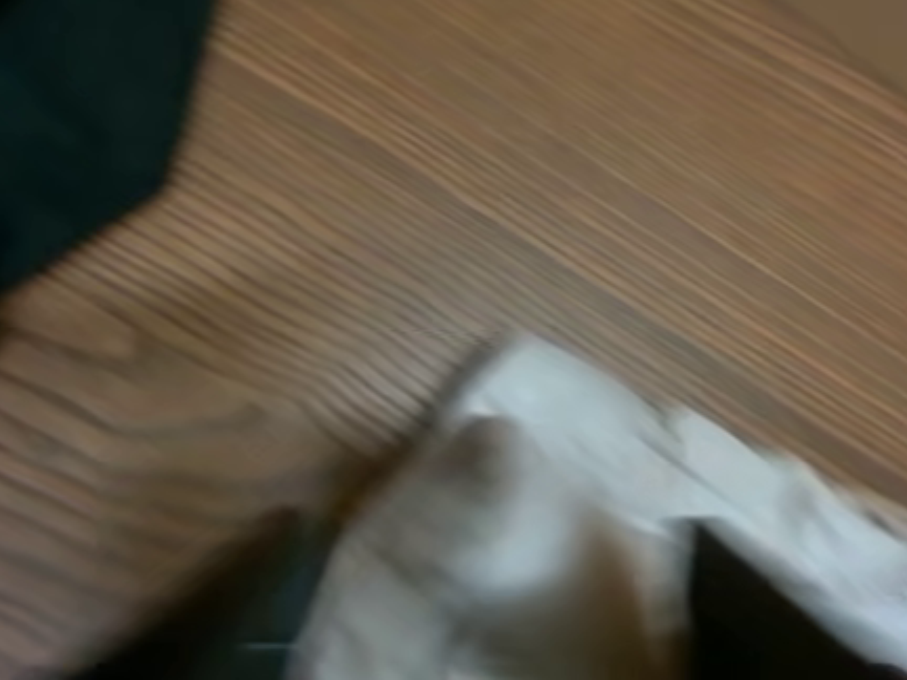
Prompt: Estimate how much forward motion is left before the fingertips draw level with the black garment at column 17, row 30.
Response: That'd be 4.8 inches.

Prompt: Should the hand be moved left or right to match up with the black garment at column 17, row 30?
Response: Pretty sure it's left.

